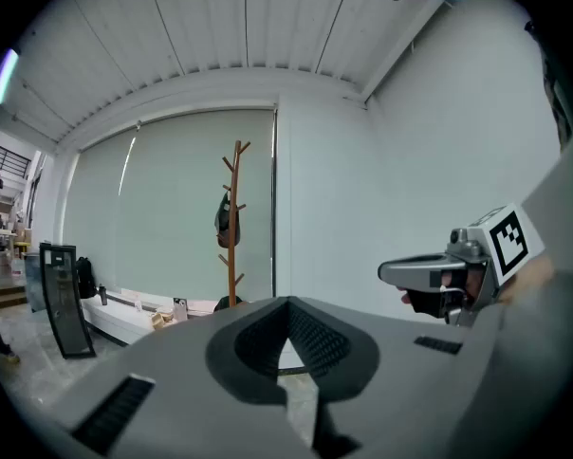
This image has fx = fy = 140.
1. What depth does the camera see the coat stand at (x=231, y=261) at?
26.0 inches
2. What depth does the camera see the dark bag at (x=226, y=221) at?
27.1 inches
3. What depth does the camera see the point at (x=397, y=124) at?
38.8 inches
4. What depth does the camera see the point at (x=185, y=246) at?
42.3 inches
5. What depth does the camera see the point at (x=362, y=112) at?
49.2 inches
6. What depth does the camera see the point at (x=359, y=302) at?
40.3 inches
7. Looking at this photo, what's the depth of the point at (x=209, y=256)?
43.4 inches
